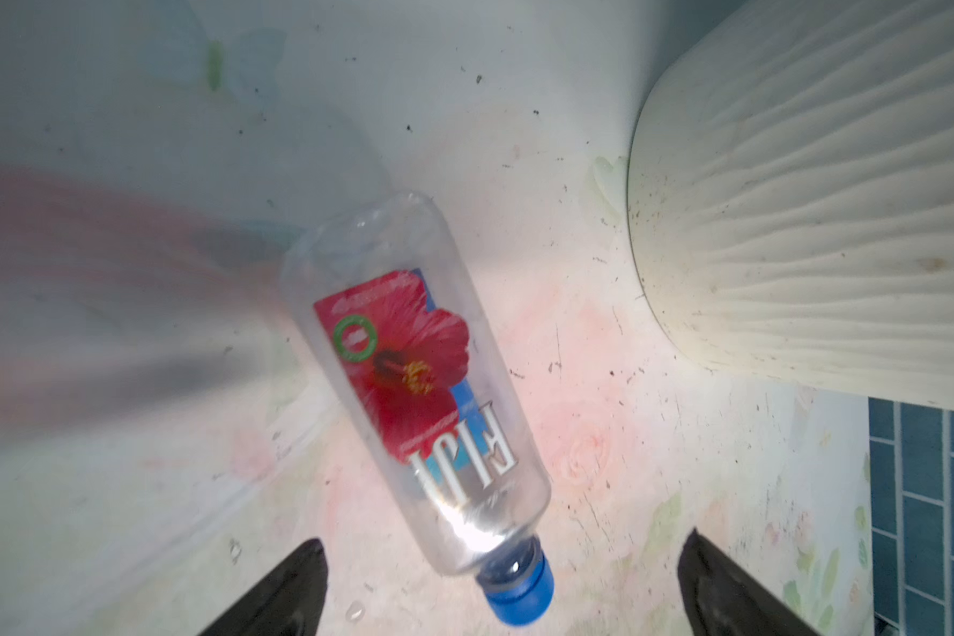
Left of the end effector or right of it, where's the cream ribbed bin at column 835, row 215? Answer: Right
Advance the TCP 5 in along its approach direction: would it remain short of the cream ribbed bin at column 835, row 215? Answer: No
